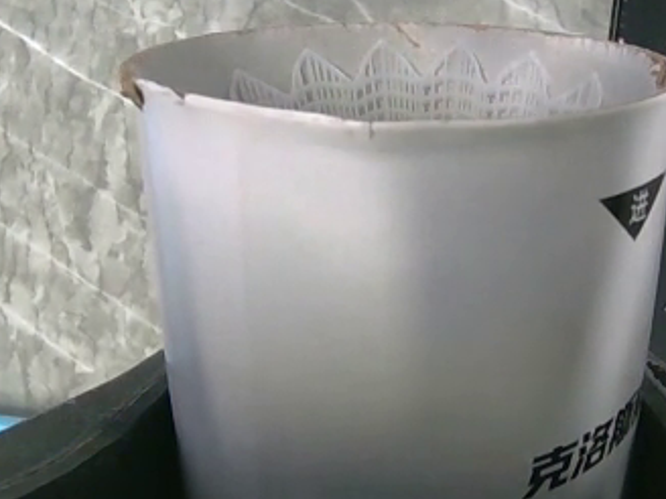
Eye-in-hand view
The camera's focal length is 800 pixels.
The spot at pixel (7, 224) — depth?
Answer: Roughly 36.8 cm
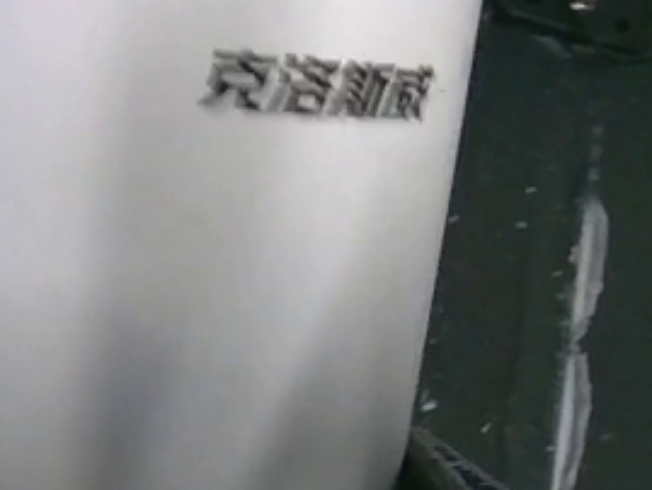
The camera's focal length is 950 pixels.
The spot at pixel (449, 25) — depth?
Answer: Roughly 10.5 cm
